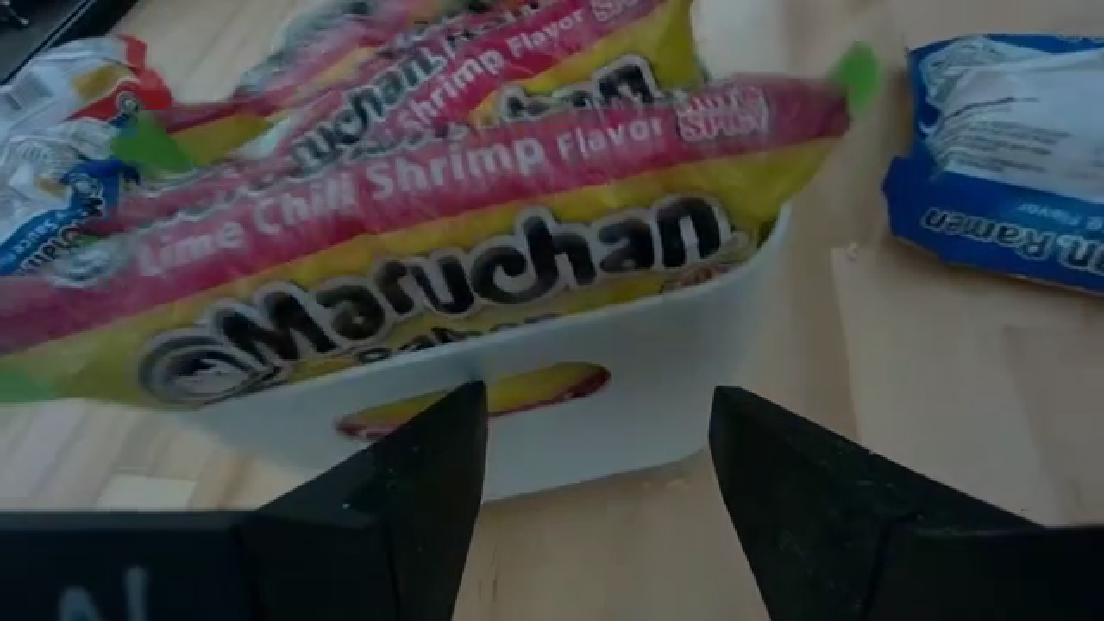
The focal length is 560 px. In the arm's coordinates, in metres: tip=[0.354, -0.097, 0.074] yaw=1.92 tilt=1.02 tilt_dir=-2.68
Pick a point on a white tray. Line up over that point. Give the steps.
White tray: at (295, 423)
Going straight down, the gripper lands at: (636, 532)
Gap right in the picture ≈ -0.064 m
Gap up in the picture ≈ 0.000 m
Picture right, in the arm's axes = (cos(yaw), sin(yaw)) = (cos(1.92), sin(1.92)) = (-0.342, 0.940)
Picture up, in the arm's axes = (-sin(yaw), cos(yaw)) = (-0.940, -0.342)
Move = gap right × picture right + gap up × picture up = -0.064 × (-0.342, 0.940) + 0.000 × (-0.940, -0.342) = (0.022, -0.060) m
Goal = tip + move = (0.354, -0.097) + (0.022, -0.060) = (0.376, -0.157) m
Distance to move = √(0.022² + (-0.060)²) = 0.064 m
Lined up already (within 0.02 m)? 0.064 ≥ 0.02, so no
